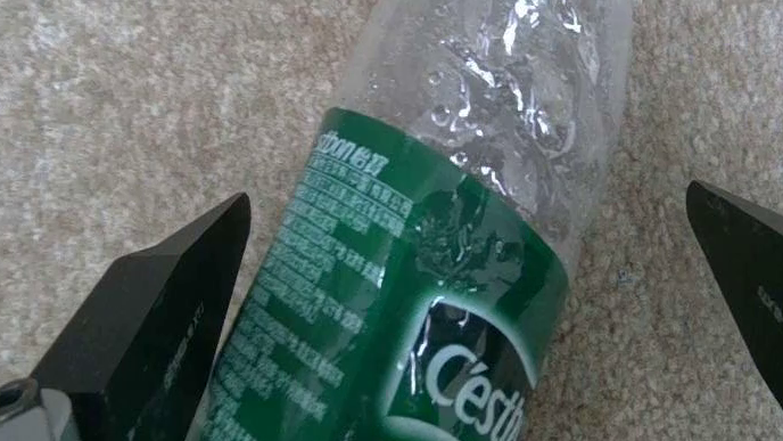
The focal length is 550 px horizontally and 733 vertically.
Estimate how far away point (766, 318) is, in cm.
10.3
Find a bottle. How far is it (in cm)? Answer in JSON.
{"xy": [360, 430], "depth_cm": 8.1}
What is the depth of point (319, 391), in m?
0.08
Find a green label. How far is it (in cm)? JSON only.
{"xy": [378, 367], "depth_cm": 8.2}
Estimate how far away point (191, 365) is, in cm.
10.0
